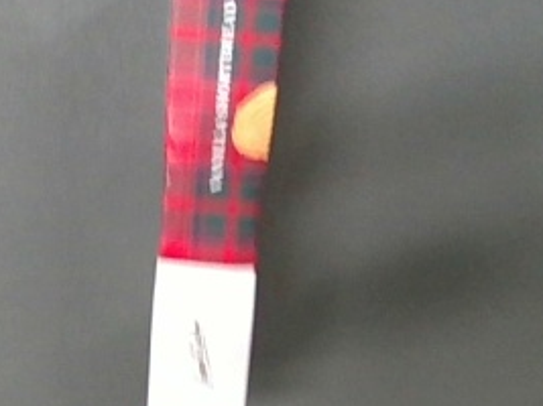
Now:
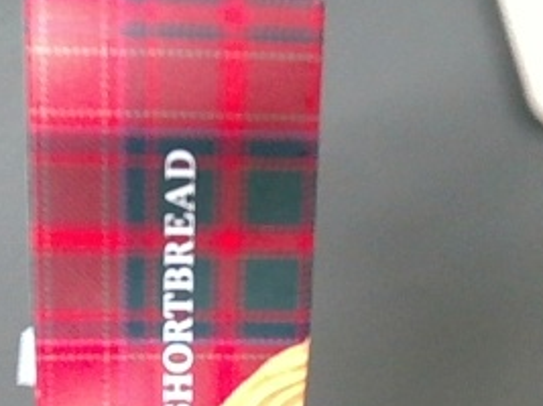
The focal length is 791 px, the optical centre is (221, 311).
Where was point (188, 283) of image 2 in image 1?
moved
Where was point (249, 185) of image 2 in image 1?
moved
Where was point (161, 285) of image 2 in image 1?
moved
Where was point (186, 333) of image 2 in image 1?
moved
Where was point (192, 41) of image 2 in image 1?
moved
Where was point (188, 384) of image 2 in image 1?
moved
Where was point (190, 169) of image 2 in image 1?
moved
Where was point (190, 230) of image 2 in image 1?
moved
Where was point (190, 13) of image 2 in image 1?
moved
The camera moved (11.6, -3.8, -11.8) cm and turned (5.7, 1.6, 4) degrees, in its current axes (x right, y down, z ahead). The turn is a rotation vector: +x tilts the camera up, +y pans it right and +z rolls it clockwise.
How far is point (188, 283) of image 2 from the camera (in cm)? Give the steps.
Match in image 1: it moved, so can't triangulate
Estimated depth ≈ 11.1 cm
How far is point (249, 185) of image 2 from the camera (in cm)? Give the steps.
Match in image 1: it moved, so can't triangulate
Estimated depth ≈ 10.8 cm
